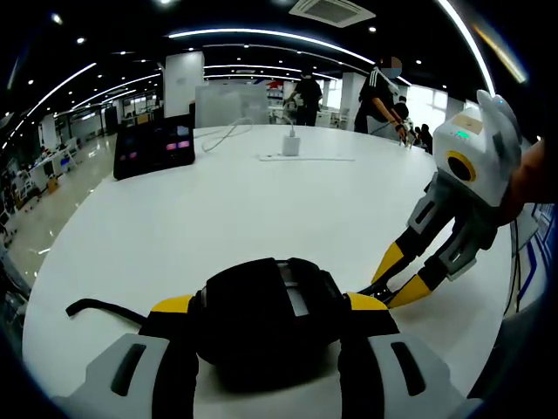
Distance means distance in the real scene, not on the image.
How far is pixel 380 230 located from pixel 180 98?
529.4 cm

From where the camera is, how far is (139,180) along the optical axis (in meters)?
0.344

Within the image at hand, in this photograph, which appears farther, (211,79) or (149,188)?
(211,79)

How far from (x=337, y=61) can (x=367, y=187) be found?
5.743 m

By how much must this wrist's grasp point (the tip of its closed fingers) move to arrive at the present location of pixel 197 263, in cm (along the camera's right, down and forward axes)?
(-8.7, -0.4, 6.7)

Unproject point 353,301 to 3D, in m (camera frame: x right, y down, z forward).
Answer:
(0.045, 0.050, 0.089)

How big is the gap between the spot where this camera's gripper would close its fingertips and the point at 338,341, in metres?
0.073

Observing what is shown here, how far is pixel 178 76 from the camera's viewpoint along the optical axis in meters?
3.340

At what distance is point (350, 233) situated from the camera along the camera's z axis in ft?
0.785

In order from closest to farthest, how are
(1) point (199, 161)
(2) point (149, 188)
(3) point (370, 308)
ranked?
1. (3) point (370, 308)
2. (2) point (149, 188)
3. (1) point (199, 161)

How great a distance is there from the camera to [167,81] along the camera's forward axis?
3.306 meters

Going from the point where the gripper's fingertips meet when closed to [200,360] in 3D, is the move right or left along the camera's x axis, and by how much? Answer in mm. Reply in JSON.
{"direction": "left", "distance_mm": 59}

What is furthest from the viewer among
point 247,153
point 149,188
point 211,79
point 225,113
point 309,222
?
point 211,79

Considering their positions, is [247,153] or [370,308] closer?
[370,308]

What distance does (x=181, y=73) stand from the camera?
3.340 meters

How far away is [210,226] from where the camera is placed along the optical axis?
0.768 ft

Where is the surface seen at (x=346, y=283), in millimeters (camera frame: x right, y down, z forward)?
(76, 74, 173)

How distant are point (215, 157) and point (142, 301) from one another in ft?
1.337

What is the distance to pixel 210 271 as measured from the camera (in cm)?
17.6

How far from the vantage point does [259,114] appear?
1.030 metres

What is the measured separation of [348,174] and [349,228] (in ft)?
0.734

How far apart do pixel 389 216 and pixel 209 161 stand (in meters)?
0.423

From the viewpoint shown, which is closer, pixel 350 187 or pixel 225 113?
pixel 350 187

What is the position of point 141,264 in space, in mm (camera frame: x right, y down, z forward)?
(-154, 61, 168)

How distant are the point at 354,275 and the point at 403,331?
0.287 ft

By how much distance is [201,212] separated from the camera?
0.259 meters

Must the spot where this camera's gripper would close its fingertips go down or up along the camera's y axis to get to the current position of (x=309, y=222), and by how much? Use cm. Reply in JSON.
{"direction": "up", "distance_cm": 4.5}
